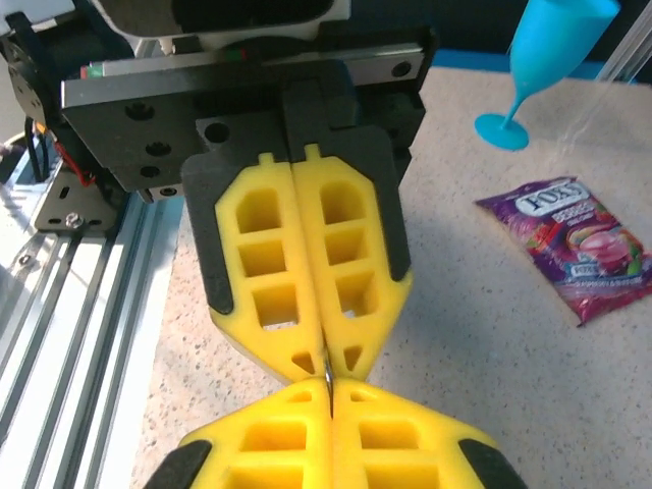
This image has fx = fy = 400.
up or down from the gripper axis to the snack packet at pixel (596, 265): down
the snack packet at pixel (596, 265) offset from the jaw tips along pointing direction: 26.3 centimeters
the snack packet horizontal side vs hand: right
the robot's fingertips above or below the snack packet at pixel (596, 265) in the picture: below
